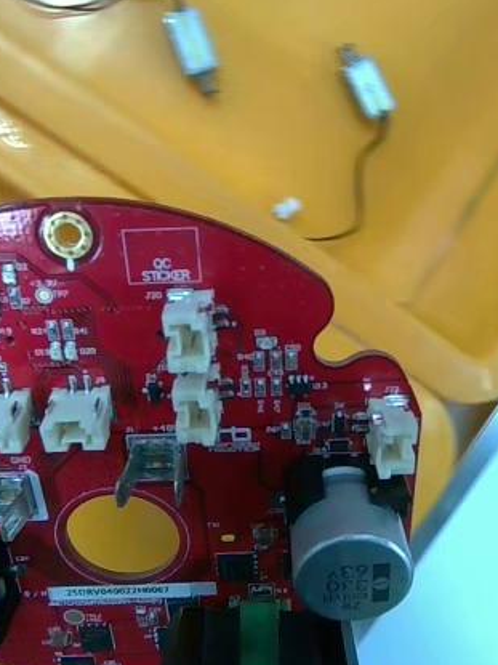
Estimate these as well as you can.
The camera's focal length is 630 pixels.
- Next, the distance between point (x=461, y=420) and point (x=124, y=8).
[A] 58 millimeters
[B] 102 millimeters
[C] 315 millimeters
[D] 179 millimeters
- D
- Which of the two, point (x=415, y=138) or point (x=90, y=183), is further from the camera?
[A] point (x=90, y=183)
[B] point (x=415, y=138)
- B
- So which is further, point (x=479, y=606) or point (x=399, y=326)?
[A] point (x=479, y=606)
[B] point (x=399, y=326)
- A
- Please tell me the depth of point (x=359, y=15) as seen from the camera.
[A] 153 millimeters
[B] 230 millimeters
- B
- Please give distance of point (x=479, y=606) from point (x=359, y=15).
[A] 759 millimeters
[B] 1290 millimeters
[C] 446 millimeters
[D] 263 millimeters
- D
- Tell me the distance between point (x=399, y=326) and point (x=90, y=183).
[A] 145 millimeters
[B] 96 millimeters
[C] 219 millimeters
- B
